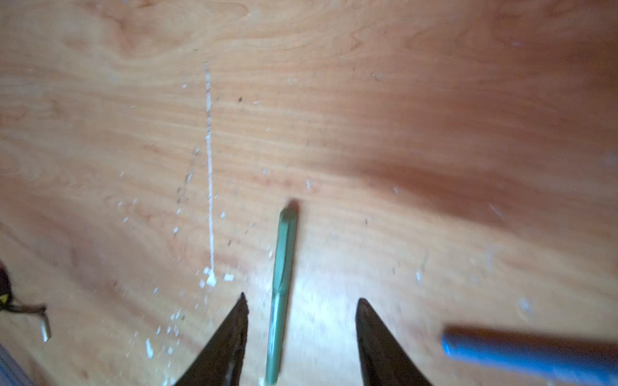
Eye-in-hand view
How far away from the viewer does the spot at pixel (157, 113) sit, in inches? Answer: 7.9 inches
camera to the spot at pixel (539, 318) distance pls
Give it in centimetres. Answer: 12.1 centimetres
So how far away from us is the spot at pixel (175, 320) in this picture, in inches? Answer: 9.0 inches
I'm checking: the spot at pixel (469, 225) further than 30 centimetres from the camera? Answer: No
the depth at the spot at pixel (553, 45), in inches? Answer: 4.1 inches
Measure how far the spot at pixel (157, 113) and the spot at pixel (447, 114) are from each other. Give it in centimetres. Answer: 23.8 centimetres
